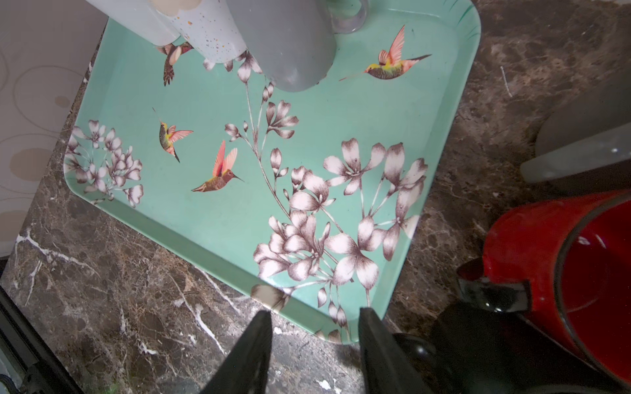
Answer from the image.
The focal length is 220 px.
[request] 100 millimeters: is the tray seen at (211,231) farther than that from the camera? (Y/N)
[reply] Y
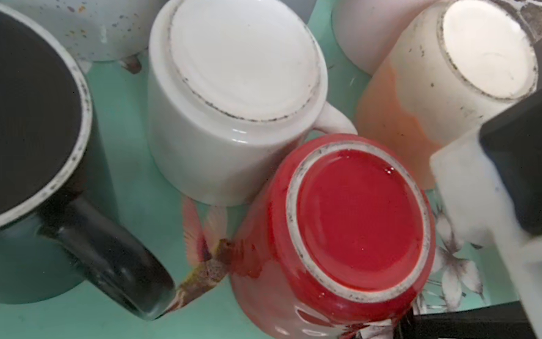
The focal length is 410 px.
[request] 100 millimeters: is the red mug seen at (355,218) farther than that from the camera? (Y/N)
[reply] Y
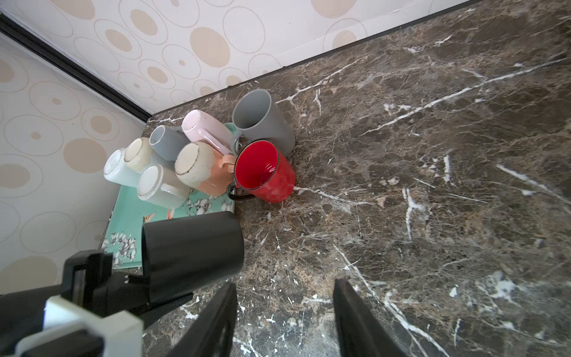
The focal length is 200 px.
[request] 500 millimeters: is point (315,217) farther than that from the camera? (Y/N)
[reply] N
